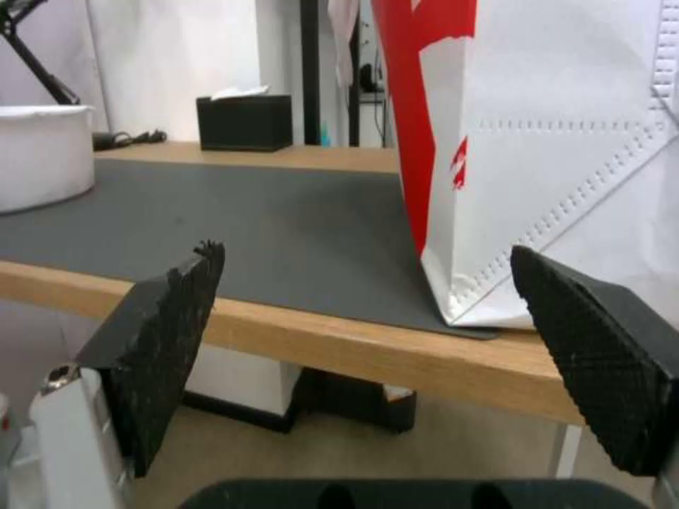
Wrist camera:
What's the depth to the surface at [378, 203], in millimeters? 480
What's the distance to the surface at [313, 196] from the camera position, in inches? 20
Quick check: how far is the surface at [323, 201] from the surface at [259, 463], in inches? 35
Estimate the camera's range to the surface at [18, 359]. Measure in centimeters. 109
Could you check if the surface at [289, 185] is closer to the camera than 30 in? Yes.
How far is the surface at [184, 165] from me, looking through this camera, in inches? 27
